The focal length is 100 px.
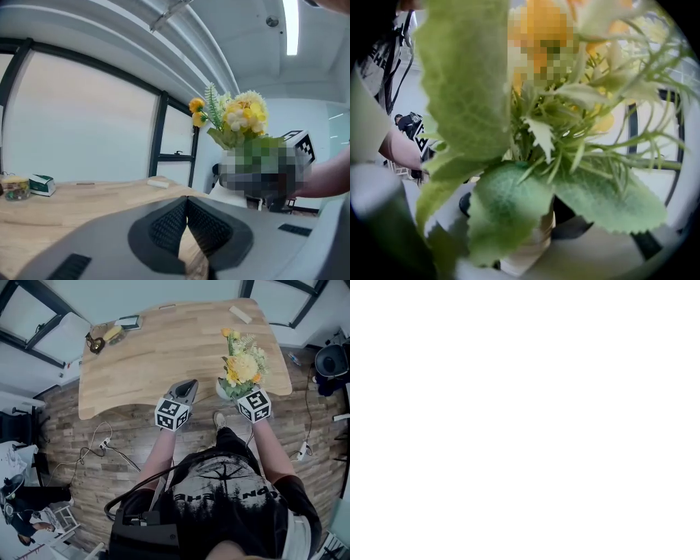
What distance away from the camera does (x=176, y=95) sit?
135.2 centimetres

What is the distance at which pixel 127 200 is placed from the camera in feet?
1.514

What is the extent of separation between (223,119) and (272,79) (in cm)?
313.1

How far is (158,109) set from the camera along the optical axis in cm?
127.9

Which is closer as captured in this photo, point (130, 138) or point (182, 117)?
point (130, 138)

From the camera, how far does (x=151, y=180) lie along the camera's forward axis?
0.770 metres

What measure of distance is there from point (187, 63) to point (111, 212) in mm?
1377

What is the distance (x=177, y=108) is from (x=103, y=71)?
3.326ft

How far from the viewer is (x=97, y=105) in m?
0.830

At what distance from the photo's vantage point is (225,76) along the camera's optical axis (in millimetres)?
1033

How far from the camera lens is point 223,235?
0.162 ft

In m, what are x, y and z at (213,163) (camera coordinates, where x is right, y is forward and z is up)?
(0.754, 1.901, -0.450)

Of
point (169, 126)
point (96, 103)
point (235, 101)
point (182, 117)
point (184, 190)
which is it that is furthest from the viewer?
point (182, 117)

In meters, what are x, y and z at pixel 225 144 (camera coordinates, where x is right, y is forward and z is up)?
(0.093, 0.177, -0.008)

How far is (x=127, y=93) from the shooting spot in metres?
1.024

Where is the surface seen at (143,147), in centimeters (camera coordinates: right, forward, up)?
(-37.5, 119.8, -9.1)

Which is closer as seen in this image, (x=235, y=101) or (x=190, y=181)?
(x=235, y=101)

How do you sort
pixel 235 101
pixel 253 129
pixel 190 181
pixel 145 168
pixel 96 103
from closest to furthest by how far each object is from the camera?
pixel 253 129 < pixel 235 101 < pixel 96 103 < pixel 145 168 < pixel 190 181

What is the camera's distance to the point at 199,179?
175.4 centimetres

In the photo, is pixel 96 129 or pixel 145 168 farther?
pixel 145 168

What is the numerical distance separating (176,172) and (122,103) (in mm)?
1214

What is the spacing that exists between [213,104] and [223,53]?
7.875 ft

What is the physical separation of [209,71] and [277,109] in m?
2.012
